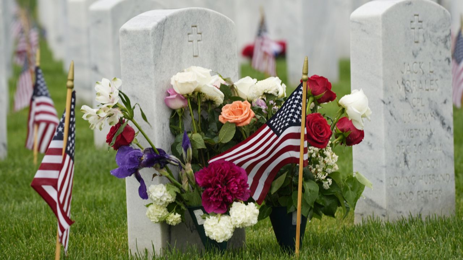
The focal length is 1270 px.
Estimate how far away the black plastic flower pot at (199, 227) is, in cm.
730.5
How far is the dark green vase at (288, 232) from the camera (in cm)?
744.5
